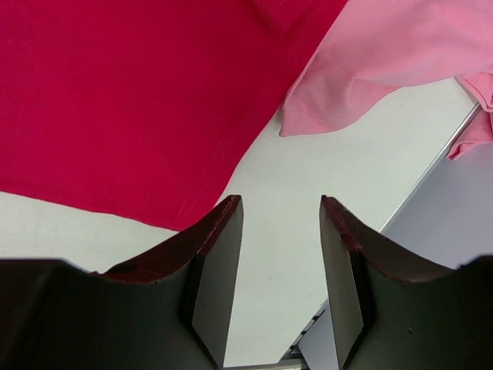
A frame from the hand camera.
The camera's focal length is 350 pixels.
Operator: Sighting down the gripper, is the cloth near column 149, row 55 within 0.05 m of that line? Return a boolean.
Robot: False
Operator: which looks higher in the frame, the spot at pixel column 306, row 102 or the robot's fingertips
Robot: The spot at pixel column 306, row 102
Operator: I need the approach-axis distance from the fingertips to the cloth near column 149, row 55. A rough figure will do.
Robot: About 9 cm
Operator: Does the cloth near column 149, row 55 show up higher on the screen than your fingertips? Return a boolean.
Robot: True
